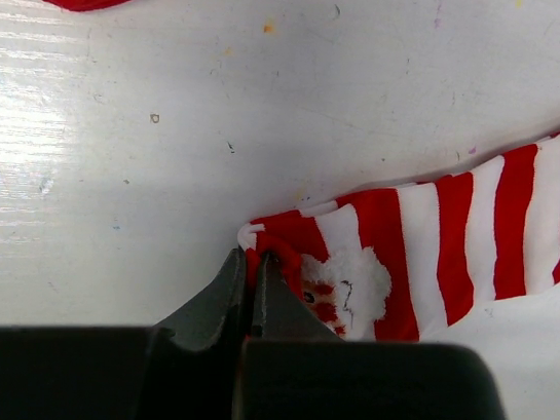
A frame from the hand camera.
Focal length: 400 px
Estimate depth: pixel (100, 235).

13.5 centimetres

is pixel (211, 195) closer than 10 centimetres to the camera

No

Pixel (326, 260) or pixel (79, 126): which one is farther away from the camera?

Pixel (326, 260)

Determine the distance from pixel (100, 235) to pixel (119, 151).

3.1 centimetres

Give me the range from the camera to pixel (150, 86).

11.8 centimetres

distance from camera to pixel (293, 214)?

14.9 centimetres

